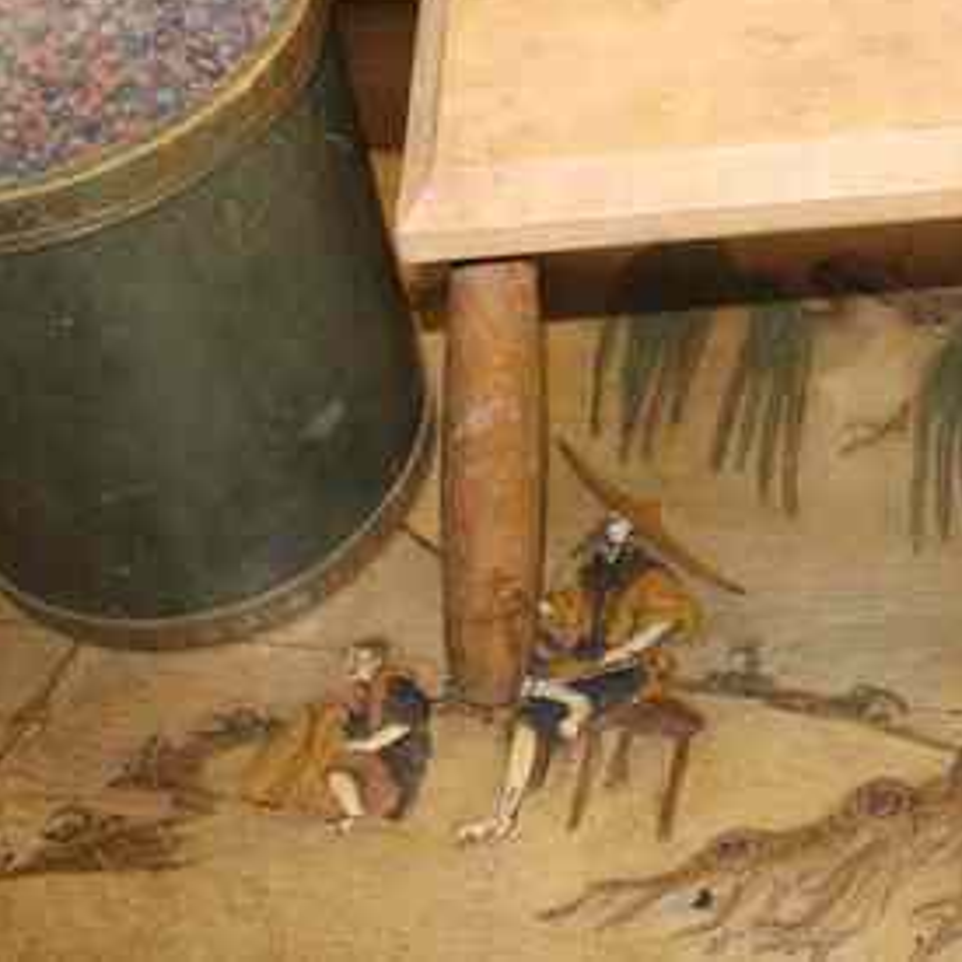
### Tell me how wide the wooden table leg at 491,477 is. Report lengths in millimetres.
Approx. 39 mm.

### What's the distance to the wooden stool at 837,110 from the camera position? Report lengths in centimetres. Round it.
Approx. 111 cm.

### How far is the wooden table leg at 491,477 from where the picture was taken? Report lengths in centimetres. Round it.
Approx. 117 cm.

